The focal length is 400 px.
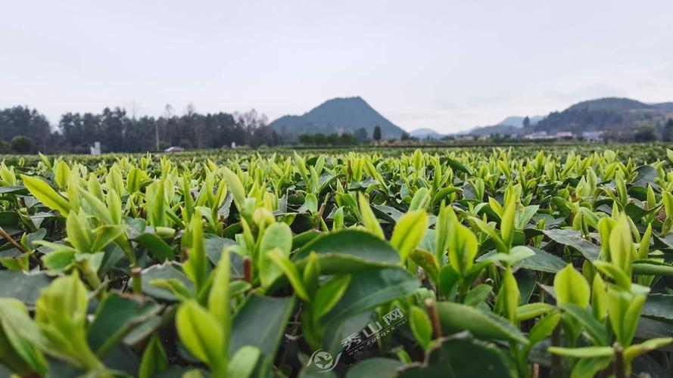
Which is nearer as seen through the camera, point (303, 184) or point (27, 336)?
point (27, 336)

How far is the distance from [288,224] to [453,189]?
0.59 metres

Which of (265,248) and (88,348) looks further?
(265,248)

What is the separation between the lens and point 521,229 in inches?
45.0

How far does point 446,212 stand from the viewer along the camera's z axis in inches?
32.7

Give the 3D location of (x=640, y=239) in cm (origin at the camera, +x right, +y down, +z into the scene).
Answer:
(88, 15, 116)

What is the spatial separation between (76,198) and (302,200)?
0.80 meters

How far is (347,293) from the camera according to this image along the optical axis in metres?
0.67

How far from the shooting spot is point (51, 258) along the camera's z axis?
2.54ft

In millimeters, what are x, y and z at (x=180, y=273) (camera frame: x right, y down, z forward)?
(-290, 157, 744)

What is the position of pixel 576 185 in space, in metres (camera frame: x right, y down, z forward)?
(1.23, -0.02, 2.05)

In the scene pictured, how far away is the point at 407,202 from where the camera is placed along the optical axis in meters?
1.60

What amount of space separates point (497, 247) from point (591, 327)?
27 centimetres

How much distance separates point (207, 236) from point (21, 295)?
391mm

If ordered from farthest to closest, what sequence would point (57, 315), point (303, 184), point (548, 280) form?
point (303, 184) > point (548, 280) > point (57, 315)

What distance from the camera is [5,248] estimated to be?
1.16 meters

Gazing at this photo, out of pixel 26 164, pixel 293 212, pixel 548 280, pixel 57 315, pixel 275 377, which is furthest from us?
pixel 26 164

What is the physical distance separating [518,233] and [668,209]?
0.48 m

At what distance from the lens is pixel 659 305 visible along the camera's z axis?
80 cm

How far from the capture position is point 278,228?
0.75 meters

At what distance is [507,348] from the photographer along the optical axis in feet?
2.45

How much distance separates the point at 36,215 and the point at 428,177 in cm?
176

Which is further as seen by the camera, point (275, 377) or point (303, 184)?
point (303, 184)
